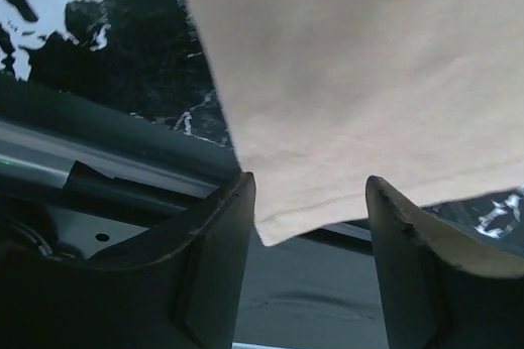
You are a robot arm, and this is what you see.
Only counting the approach direction, the tan cloth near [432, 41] is forward of the fingertip plane by 50 mm.
In the photo, the tan cloth is found to the right of the gripper.
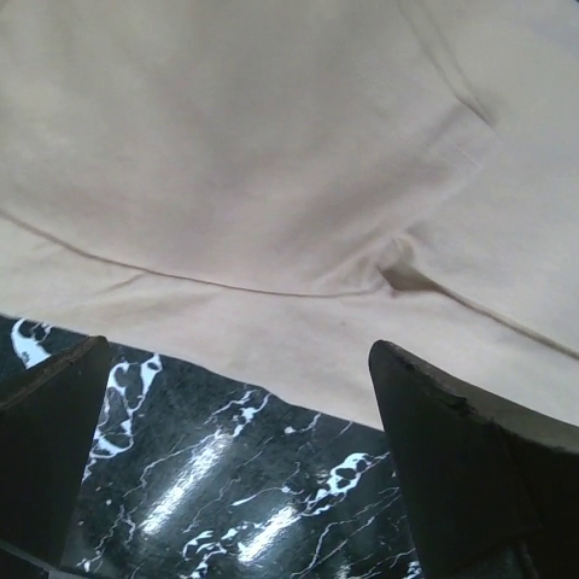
Only counting the approach direction, the tan cloth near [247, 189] is forward of the fingertip plane by 88 mm.
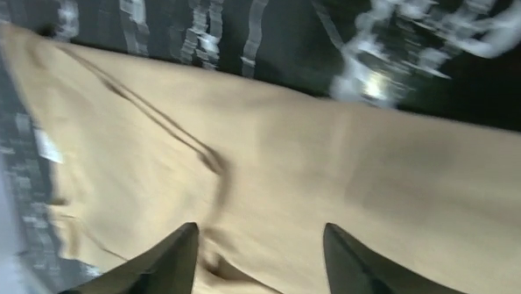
Only counting the approach direction, the tan cloth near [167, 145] is forward of the fingertip plane by 90 mm.
